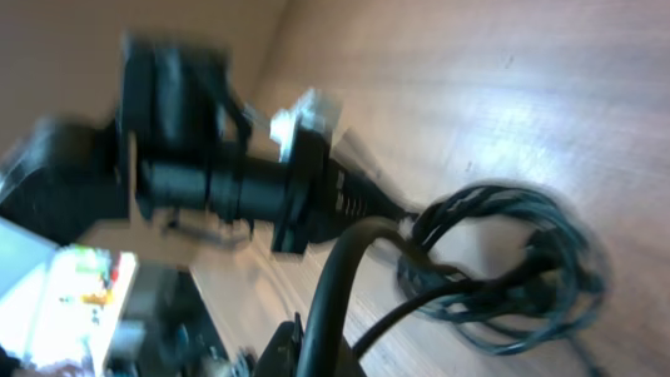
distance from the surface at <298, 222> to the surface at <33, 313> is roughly 251.3 cm
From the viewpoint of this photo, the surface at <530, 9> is 41.9 cm away.
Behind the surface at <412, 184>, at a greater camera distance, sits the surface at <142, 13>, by 30.4 cm.
